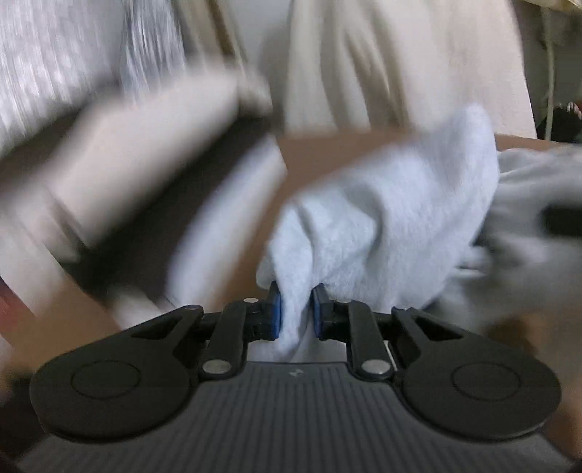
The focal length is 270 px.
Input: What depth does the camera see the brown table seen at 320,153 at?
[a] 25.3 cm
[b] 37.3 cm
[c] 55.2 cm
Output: [c] 55.2 cm
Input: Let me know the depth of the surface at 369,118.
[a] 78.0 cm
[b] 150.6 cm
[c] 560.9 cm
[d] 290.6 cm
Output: [a] 78.0 cm
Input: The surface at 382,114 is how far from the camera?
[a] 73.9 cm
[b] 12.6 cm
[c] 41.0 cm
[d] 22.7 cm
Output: [a] 73.9 cm
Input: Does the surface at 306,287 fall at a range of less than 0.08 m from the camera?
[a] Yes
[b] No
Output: [b] No
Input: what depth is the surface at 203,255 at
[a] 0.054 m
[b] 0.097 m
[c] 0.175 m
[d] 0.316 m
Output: [d] 0.316 m
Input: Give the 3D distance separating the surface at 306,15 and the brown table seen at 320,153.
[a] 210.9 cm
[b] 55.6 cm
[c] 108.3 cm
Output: [b] 55.6 cm
